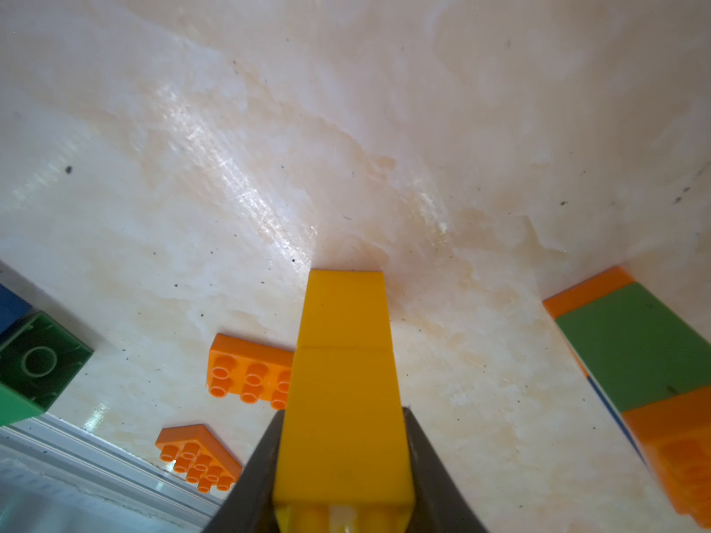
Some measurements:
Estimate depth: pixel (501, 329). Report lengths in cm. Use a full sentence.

From the lens, pixel (501, 329) is about 15.3 centimetres away.

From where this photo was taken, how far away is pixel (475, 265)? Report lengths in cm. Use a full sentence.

The z-distance from the camera to pixel (475, 265) is 13.1 centimetres.

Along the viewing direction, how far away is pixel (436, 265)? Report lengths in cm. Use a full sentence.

The camera sees pixel (436, 265) at a depth of 13.0 centimetres.

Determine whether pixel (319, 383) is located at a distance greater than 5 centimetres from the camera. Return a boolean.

true

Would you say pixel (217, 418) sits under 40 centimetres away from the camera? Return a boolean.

true

